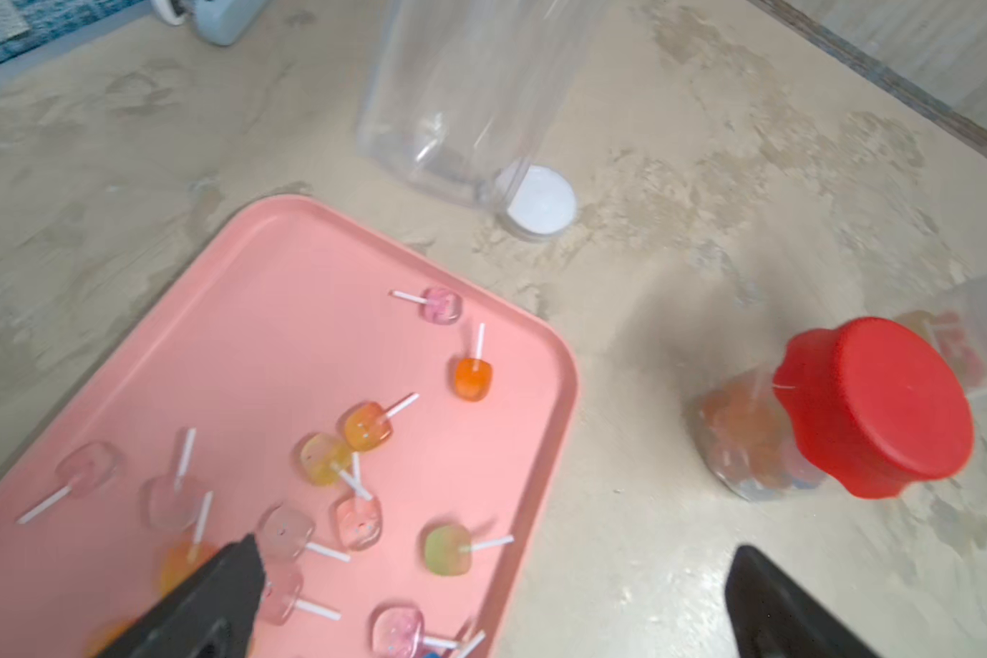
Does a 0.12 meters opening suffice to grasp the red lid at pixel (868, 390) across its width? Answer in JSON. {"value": true}
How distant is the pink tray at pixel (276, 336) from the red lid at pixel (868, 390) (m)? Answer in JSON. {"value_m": 0.274}
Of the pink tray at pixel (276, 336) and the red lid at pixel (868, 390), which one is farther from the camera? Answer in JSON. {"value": "pink tray"}
